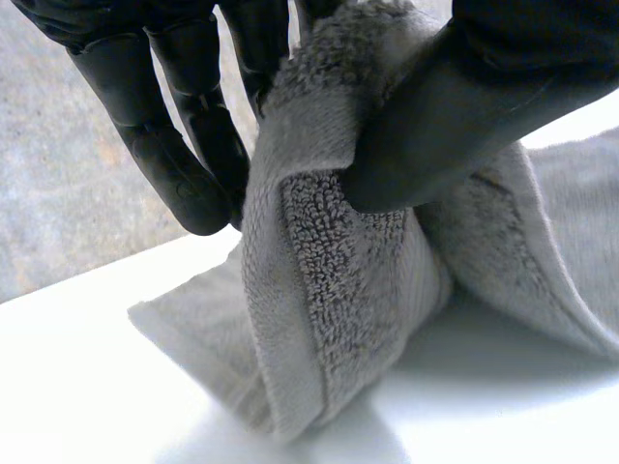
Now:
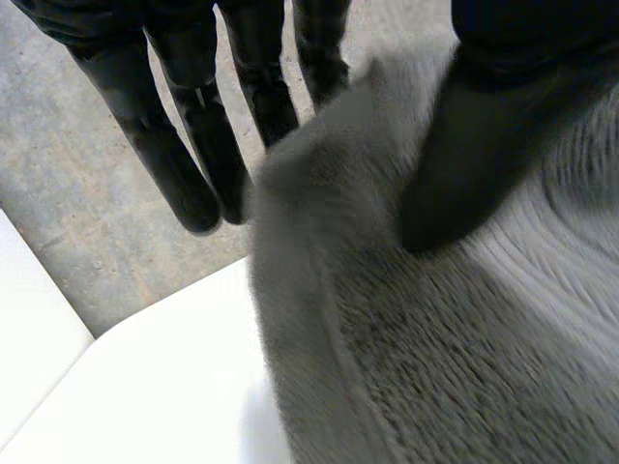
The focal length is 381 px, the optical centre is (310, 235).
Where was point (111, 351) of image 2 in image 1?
out of view
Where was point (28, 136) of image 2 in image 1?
out of view
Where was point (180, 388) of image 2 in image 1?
[57, 369]
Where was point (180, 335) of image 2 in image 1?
[60, 324]
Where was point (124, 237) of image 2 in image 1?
[6, 222]
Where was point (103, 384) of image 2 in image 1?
out of view
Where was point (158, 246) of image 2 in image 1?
[44, 235]
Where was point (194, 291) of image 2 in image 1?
[80, 283]
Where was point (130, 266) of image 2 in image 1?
[9, 252]
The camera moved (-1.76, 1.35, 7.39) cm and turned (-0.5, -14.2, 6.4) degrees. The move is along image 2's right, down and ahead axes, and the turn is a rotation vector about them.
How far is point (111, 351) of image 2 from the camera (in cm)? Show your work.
Match in image 1: out of view, so can't triangulate
Depth ~ 42.7 cm
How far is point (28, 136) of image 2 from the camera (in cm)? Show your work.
Match in image 1: out of view, so can't triangulate
Depth ~ 46.7 cm
